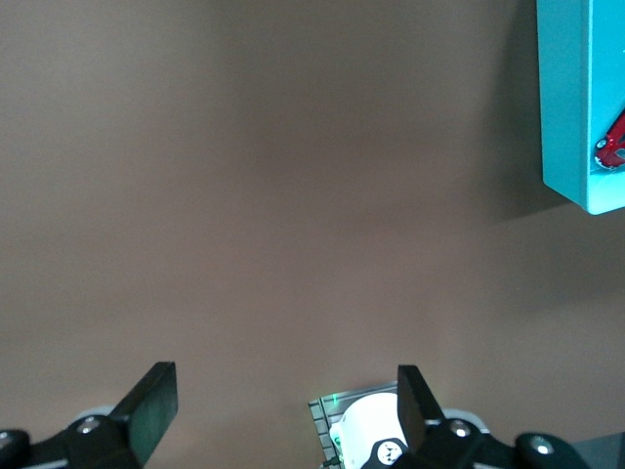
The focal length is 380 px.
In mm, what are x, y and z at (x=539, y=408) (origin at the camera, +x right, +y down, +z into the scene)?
(439, 338, 731)

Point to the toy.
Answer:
[613,147]

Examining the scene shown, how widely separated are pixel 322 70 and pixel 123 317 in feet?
1.526

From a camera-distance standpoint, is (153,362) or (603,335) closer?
(153,362)

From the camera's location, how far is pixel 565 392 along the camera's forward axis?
2.359 ft

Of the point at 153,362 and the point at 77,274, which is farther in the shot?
the point at 153,362

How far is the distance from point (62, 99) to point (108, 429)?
484mm

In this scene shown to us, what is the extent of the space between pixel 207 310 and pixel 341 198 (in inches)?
10.65

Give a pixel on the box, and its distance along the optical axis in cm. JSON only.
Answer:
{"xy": [566, 107], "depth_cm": 44.5}

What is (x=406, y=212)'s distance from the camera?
21.59 inches

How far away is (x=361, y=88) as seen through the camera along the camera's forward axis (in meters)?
0.477

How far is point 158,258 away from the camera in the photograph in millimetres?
548

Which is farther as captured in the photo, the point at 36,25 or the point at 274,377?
the point at 274,377

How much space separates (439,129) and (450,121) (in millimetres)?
17

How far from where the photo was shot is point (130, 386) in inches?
25.07

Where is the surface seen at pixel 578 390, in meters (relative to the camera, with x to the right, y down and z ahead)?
(0.507, 0.296, 0.719)

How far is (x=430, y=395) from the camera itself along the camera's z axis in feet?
0.408

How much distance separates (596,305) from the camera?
0.641 m

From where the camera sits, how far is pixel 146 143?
48.4 centimetres
